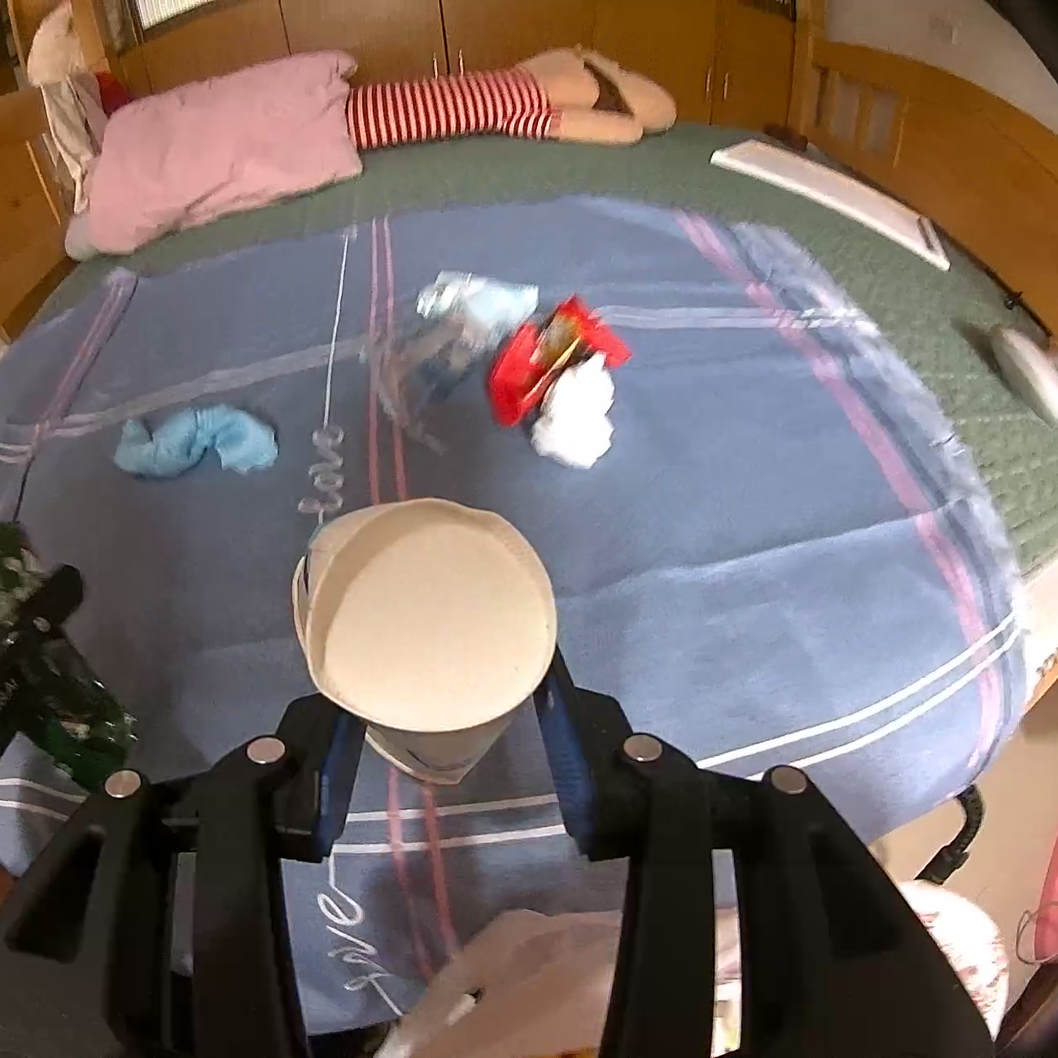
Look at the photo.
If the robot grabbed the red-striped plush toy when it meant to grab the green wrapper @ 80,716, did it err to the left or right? Right.
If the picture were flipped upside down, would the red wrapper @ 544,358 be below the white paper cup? Yes.
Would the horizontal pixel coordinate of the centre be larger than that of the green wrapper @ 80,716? Yes.
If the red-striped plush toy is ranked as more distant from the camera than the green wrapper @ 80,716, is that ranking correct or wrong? Correct.
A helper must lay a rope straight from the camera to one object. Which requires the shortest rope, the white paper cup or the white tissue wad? The white paper cup.
